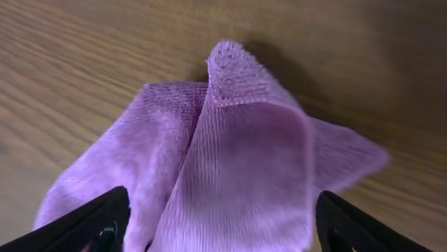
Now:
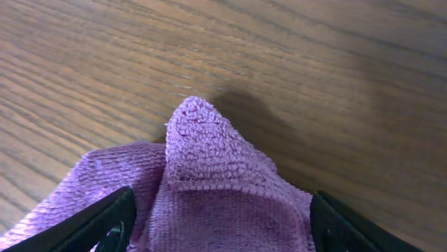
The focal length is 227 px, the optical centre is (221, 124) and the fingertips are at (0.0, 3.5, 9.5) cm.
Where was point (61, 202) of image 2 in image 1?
[132, 117]
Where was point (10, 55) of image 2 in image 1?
[60, 19]
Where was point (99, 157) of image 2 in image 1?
[156, 86]
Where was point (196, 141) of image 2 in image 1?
[232, 71]
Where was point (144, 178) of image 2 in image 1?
[189, 103]
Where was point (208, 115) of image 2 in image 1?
[239, 52]
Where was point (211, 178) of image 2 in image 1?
[245, 95]
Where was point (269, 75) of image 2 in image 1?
[284, 27]
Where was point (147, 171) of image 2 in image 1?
[190, 98]
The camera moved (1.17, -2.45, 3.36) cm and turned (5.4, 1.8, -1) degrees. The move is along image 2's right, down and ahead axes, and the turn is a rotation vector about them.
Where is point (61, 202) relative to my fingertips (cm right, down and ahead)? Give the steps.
In image 1: (132, 117)
Lens distortion: small
With the camera's turn undone = (132, 117) rotated by (-5.4, -1.8, 1) degrees = (123, 137)
Shift in y = 137 - 202 = -65 px
Pixels from centre = 137 - 124 = 13 px
Depth = (focal length * move down - pixels from centre * move ahead) / shift = (227 * (-2.45) - 13 * 3.36) / (-65) = (-556.15 - 43.68) / (-65) = -599.83 / (-65) = 9.2 cm
Right of the camera = (x - centre x) * depth / focal length = (61 - 221) * 9.2 / 227 = -6.5 cm
Down from the camera = (y - centre y) * depth / focal length = (202 - 124) * 9.2 / 227 = 3.2 cm
From the fingertips = (right, down, depth) - fingertips = (-6.5, 3.2, 9.2) - (0.0, 3.5, 9.5) = (-6.5, -0.3, -0.3) cm
Is that point where the fingertips would close? no
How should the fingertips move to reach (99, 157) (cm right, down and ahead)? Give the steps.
In image 1: (156, 86)
Lens distortion: small
With the camera's turn undone = (156, 86) rotated by (-5.4, -1.8, 1) degrees = (149, 106)
Shift in y = 106 - 157 = -51 px
Pixels from centre = 106 - 124 = -18 px
Depth = (focal length * move down - pixels from centre * move ahead) / shift = (227 * (-2.45) - (-18) * 3.36) / (-51) = (-556.15 - (-60.48)) / (-51) = -495.67 / (-51) = 9.7 cm
Right of the camera = (x - centre x) * depth / focal length = (99 - 221) * 9.7 / 227 = -5.2 cm
Down from the camera = (y - centre y) * depth / focal length = (157 - 124) * 9.7 / 227 = 1.4 cm
From the fingertips = (right, down, depth) - fingertips = (-5.2, 1.4, 9.7) - (0.0, 3.5, 9.5) = (-5.2, -2.1, 0.2) cm
Is that point where the fingertips would close? no
